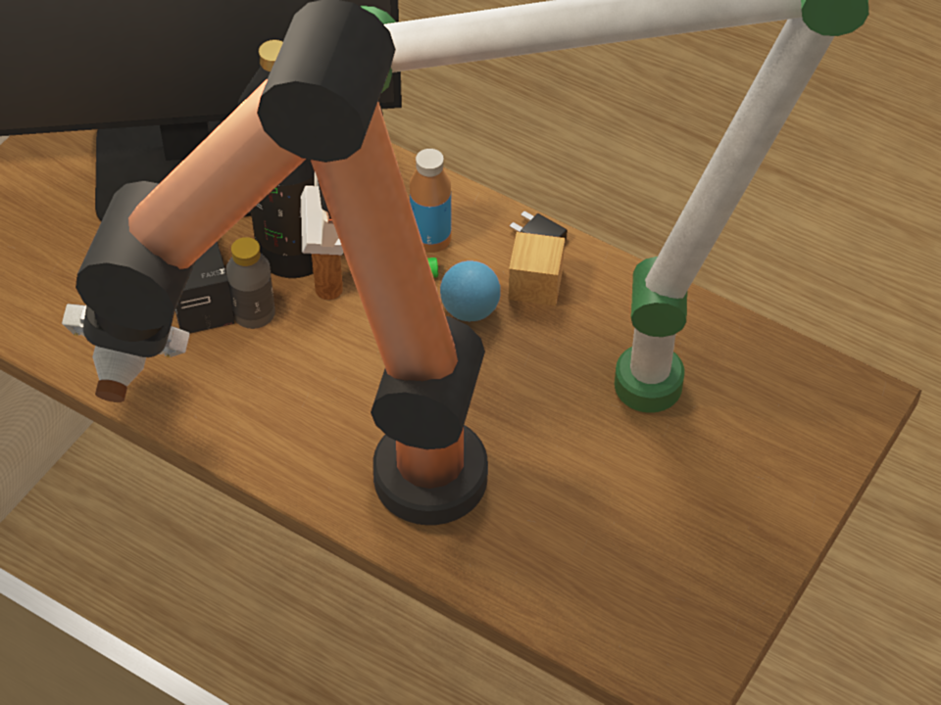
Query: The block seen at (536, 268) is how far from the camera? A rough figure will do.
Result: ~2.1 meters
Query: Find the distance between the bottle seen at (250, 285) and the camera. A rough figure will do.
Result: ~2.1 meters
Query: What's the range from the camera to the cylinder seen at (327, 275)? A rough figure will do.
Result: ~2.2 meters
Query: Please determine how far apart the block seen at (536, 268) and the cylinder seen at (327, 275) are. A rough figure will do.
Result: ~0.2 meters
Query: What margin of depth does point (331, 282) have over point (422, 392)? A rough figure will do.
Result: ~0.3 meters
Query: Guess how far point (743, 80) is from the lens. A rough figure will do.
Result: ~3.5 meters
